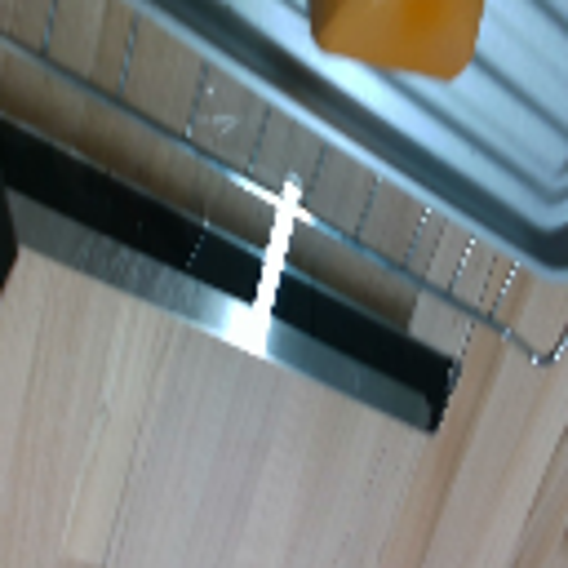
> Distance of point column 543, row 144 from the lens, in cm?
Close to 20.0 cm.
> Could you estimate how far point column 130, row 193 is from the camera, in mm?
Close to 226 mm.
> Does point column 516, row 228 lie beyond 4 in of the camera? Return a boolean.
True
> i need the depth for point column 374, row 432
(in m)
That's 0.307 m.
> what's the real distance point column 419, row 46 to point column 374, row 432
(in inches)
Estimated: 7.4 in.
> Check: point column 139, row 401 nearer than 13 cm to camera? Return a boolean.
False
